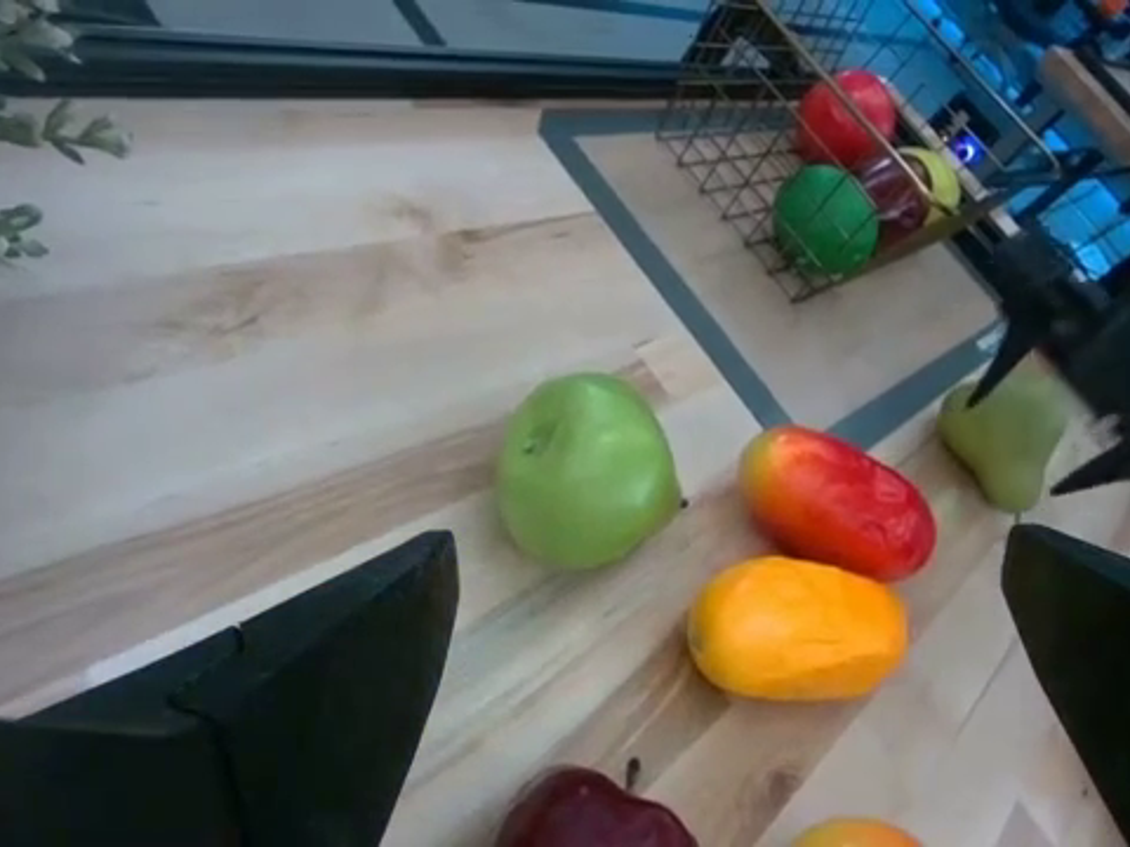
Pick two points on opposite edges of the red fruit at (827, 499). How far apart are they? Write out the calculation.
Physical size ≈ 10.0 cm
Edge pixels: (740, 475), (934, 530)
Size in pixels = √((934 - 740)² + (530 - 475)²) = 202 px
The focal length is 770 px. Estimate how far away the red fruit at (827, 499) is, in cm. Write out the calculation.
Depth = focal length · physical size / size in pixels = 770 · 10.0 / 202 = 38.1 cm
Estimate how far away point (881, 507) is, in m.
0.361
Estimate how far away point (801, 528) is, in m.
0.361
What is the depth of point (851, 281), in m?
0.594
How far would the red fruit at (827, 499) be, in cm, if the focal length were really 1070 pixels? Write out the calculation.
Depth = focal length · physical size / size in pixels = 1070 · 10.0 / 202 = 53.0 cm
